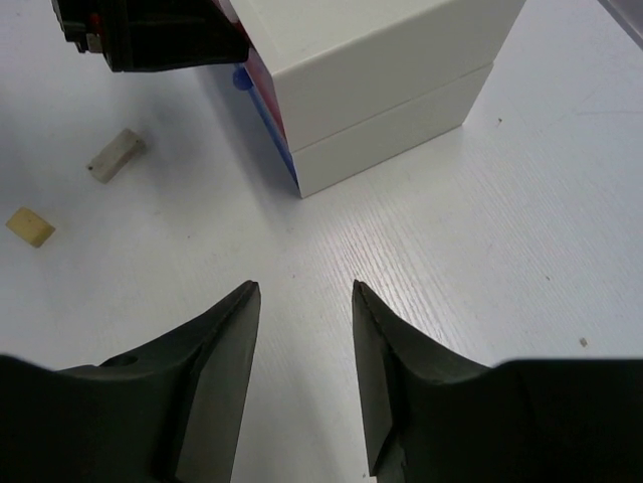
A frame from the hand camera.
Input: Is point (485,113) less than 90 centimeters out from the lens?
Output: Yep
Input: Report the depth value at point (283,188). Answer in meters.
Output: 0.359 meters
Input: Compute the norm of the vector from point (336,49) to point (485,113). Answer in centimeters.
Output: 22.3 centimeters
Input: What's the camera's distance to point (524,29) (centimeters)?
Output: 40.0 centimeters
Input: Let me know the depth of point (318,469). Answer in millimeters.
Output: 291 millimeters
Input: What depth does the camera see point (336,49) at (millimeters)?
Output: 209 millimeters
